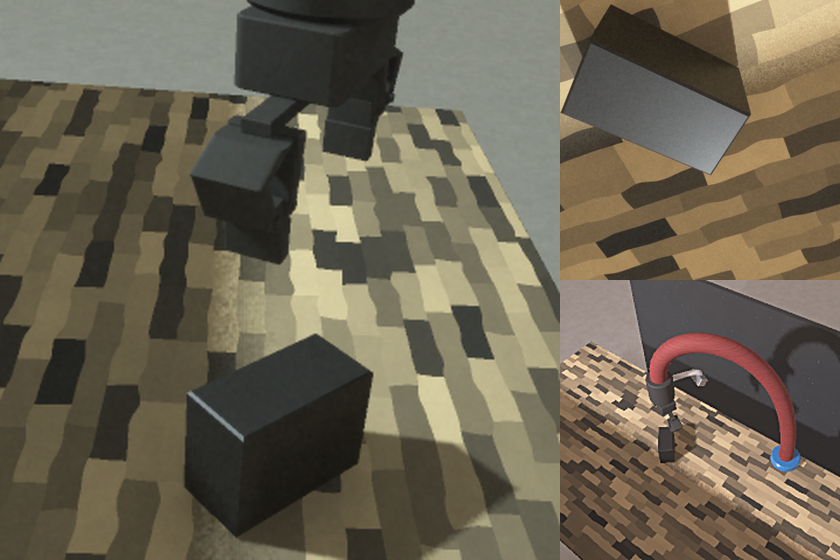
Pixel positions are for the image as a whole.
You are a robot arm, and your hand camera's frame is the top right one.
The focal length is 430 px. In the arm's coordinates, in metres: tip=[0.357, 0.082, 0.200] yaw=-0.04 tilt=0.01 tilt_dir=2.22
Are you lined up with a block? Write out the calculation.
Block: at (658, 91)
Spot straight below the gripper: (683, 102)
Gap right in the picture: about -0.013 m
Gap up in the picture: about 0.005 m
Picture right, in the arm's axes = (cos(yaw), sin(yaw)) = (cos(-0.04), sin(-0.04)) = (0.999, -0.040)
Picture up, in the arm's axes = (-sin(yaw), cos(yaw)) = (0.040, 0.999)
Move = gap right * picture right + gap up * picture up = -0.013 * (0.999, -0.040) + 0.005 * (0.040, 0.999) = (-0.013, 0.006) m
New position = tip + move = (0.357, 0.082) + (-0.013, 0.006) = (0.344, 0.088) m
Length of the move = sqrt((-0.013)^2 + 0.006^2) = 0.014 m
Lined up (within 0.02 m)? 0.014 < 0.02, so yes
